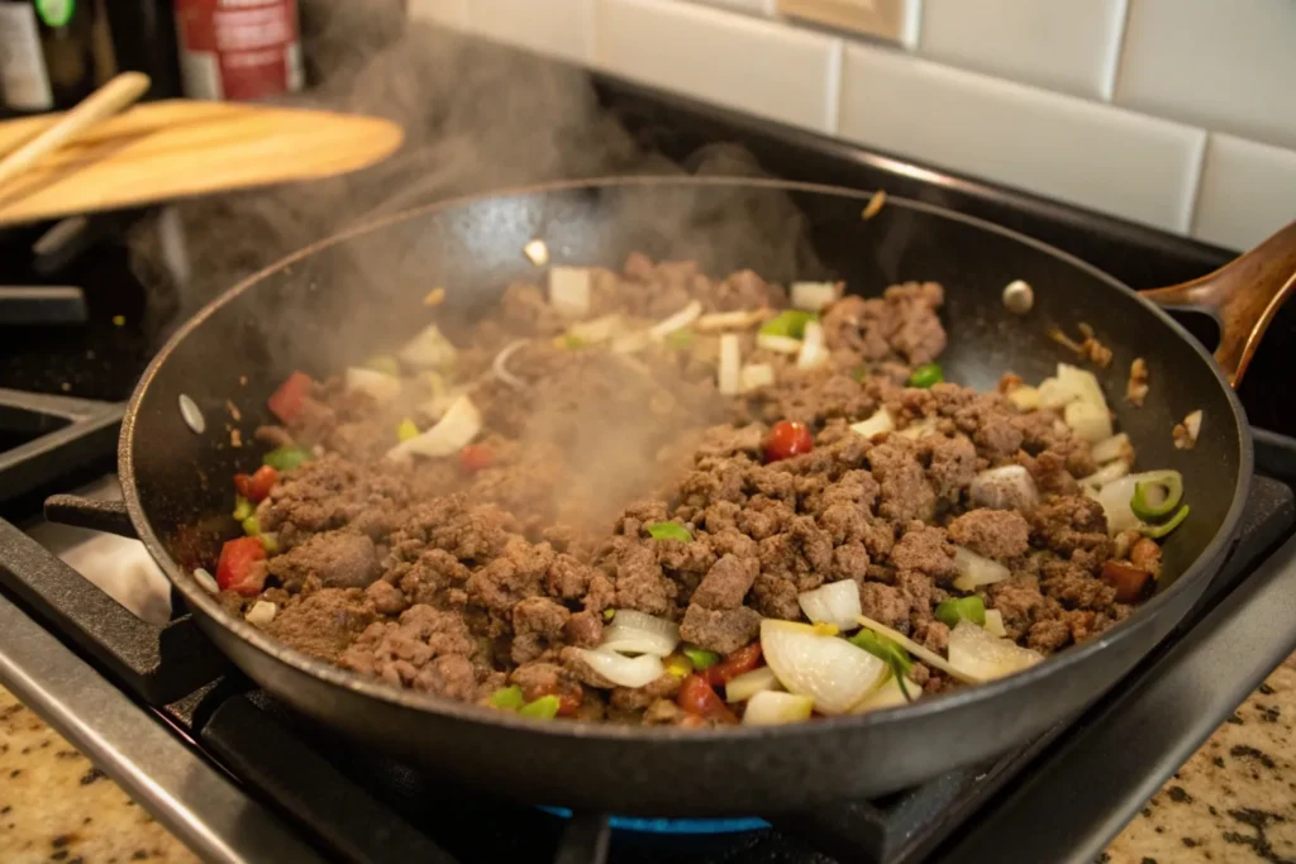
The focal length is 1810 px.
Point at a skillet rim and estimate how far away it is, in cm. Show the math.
Position in the image: (670, 735)
Edges: (125, 501), (1246, 501)
Span in pixels = 1246 - 125 = 1121 px
Physical span ≈ 27.6 cm
Depth = focal length · physical span / span in pixels = 1810 · 27.6 / 1121 = 44.6 cm
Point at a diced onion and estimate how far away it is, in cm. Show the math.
Position in the image: (819, 664)
Edges: (761, 635), (871, 691)
Span in pixels = √((871 - 761)² + (691 - 635)²) = 123 px
Physical span ≈ 3.4 cm
Depth = focal length · physical span / span in pixels = 1810 · 3.4 / 123 = 50.0 cm
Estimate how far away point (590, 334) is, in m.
0.710
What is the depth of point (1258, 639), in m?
0.532
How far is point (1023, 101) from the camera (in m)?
0.672
